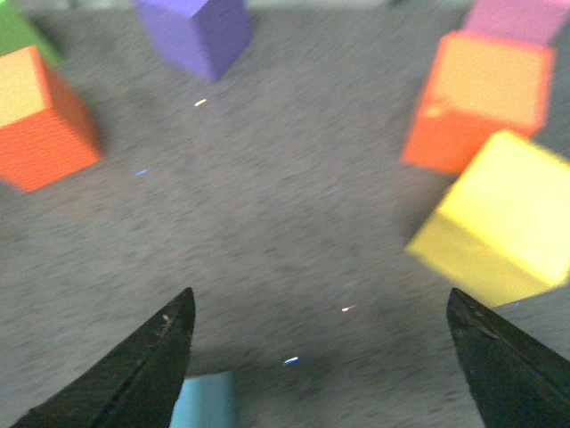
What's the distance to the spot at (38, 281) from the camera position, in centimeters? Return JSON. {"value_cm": 23.2}
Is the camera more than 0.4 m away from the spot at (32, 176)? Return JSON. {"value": false}
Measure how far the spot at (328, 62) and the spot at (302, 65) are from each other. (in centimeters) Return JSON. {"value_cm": 2.0}
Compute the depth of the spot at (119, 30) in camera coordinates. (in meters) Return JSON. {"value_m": 0.308}
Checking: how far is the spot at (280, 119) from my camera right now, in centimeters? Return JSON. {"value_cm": 26.0}
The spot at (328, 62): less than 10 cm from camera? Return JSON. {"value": false}
